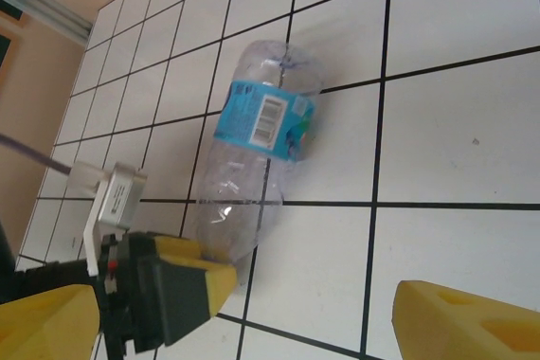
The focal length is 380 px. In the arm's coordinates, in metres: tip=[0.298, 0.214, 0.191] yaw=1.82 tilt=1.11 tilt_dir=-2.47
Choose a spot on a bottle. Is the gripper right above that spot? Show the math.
Bottle: at (256, 142)
Going straight down, the gripper lands at: (443, 334)
Error right in the image ≈ -0.076 m
Error up in the image ≈ 0.128 m
Image right, in the arm's axes = (cos(yaw), sin(yaw)) = (cos(1.82), sin(1.82)) = (-0.247, 0.969)
Image up, in the arm's axes = (-sin(yaw), cos(yaw)) = (-0.969, -0.247)
Move = error right × image right + error up × image up = -0.076 × (-0.247, 0.969) + 0.128 × (-0.969, -0.247) = (-0.105, -0.105) m
Target = tip + move = (0.298, 0.214) + (-0.105, -0.105) = (0.193, 0.109) m
Length of the move = √((-0.105)² + (-0.105)²) = 0.148 m
Lined up (within 0.02 m)? 0.148 ≥ 0.02, so no
